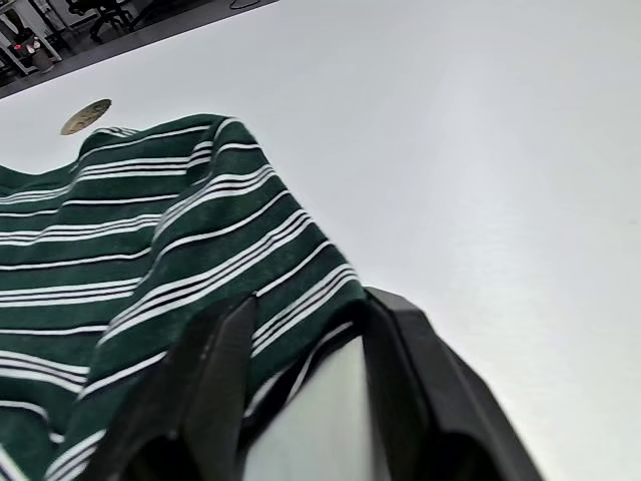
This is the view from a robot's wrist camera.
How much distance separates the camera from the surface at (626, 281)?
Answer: 9.3 cm
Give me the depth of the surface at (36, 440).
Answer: 10.1 cm
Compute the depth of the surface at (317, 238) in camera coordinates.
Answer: 11.9 cm
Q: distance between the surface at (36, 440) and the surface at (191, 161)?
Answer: 13.4 cm
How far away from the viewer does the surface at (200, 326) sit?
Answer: 7.3 cm
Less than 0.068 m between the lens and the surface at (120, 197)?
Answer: nope
